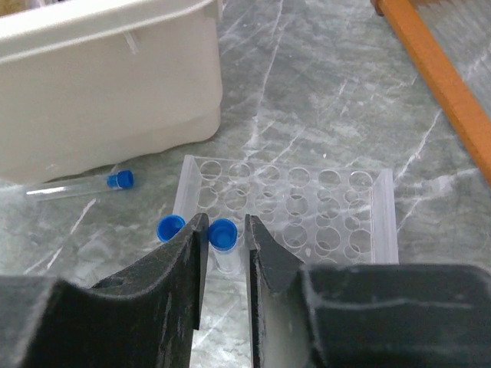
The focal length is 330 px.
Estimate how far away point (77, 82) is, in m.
0.158
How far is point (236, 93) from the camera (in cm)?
28.3
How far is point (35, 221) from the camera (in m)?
0.250
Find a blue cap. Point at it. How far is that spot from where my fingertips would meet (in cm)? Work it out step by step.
Where the fingertips would meet: at (226, 224), depth ≈ 14.9 cm
Blue cap: at (171, 224), depth ≈ 14.6 cm
Forward = object depth - fingertip depth = 14.6 - 14.9 = -0.3 cm
Right of the fingertips ≈ -2.4 cm
Down from the fingertips ≈ 0.0 cm
Straight-line distance = √(forward² + right² + down²) = √((-0.3)² + (-2.4)² + 0.0²) = 2.4 cm
